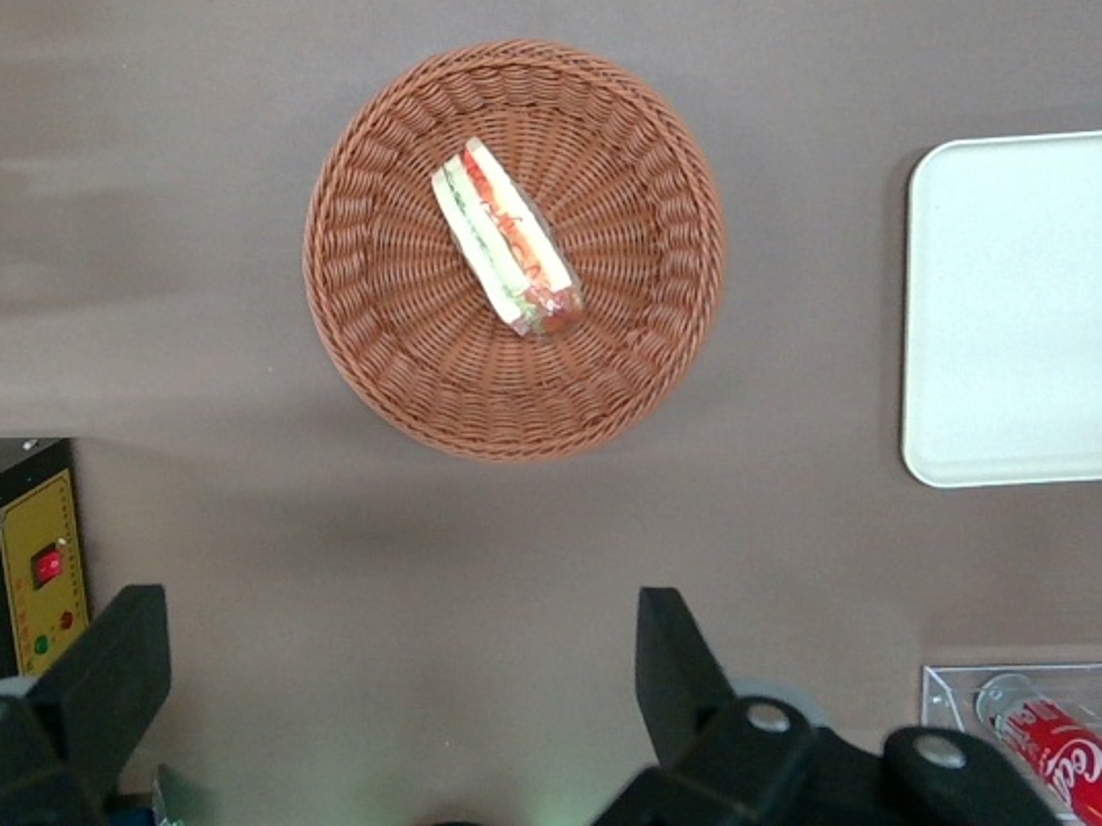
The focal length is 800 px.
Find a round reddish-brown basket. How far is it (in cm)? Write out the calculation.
Location: (401, 313)
Edges: (364, 401), (663, 101)
Apparent span = √((663 - 364)² + (401 - 101)²) = 424 px
True span ≈ 29.3 cm
Depth = focal length · true span / apparent span = 800 · 29.3 / 424 = 55.3 cm
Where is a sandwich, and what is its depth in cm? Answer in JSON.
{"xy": [504, 241], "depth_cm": 50.8}
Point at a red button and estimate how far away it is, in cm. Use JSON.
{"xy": [48, 564], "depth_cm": 60.3}
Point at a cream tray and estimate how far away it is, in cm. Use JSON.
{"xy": [1018, 309], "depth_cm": 60.0}
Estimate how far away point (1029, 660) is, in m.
0.65
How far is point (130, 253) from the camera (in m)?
0.62
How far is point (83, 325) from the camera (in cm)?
63.4
